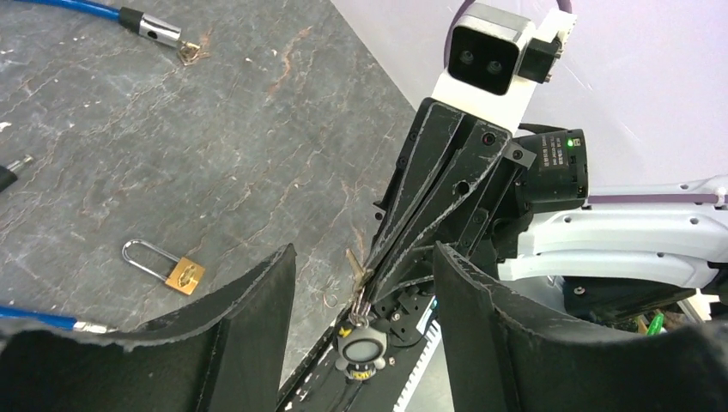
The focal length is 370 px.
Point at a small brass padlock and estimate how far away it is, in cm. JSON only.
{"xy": [185, 275], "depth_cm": 35.6}
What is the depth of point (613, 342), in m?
0.042
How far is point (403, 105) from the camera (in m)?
0.660
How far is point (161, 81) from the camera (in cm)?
41.8
